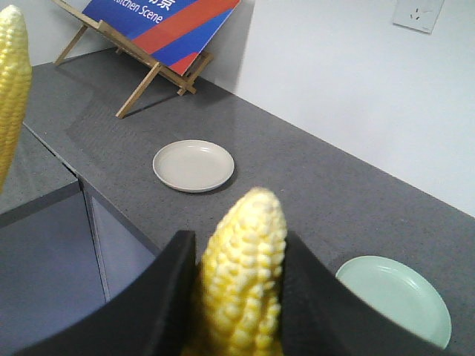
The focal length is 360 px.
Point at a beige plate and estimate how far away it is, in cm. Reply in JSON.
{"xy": [194, 165], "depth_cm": 87.7}
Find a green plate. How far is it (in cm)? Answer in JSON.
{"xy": [393, 300], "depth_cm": 62.6}
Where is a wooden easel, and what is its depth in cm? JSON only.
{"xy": [149, 61], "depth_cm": 101.4}
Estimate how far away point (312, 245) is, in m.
0.713
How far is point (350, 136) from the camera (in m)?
0.971
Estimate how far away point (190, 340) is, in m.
0.100
